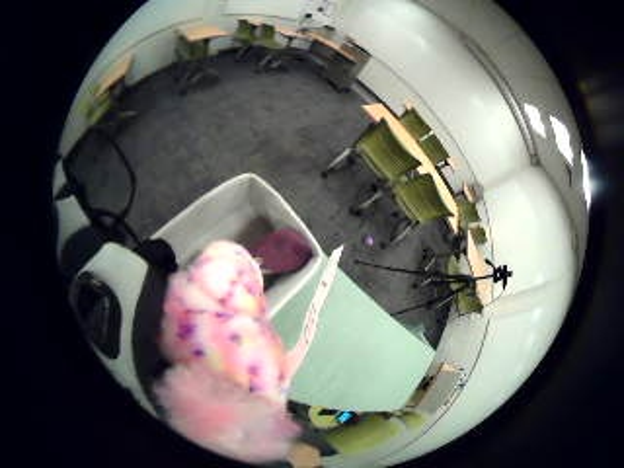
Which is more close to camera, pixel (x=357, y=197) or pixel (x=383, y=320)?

pixel (x=383, y=320)

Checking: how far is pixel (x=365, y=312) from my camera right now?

approx. 0.46 meters

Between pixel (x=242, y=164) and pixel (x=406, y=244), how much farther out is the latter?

approx. 0.44 meters

